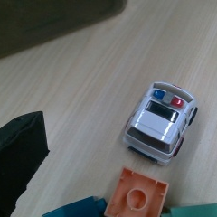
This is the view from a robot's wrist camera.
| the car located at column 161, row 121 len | 2.2in |
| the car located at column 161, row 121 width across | 1.5in |
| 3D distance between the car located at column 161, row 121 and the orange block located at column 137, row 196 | 2.0in |
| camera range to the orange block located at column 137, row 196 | 4.9in |
